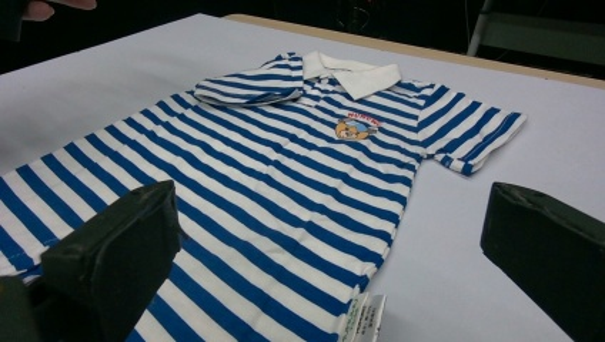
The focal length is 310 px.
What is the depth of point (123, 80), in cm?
39.3
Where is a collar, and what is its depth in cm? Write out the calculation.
Position in the image: (364, 79)
Edge pixels: (304, 70), (392, 84)
Apparent size = √((392 - 304)² + (84 - 70)²) = 89 px
Real size ≈ 10.6 cm
Depth = focal length × real size / apparent size = 310 × 10.6 / 89 = 36.9 cm
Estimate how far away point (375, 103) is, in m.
0.324
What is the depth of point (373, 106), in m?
0.323
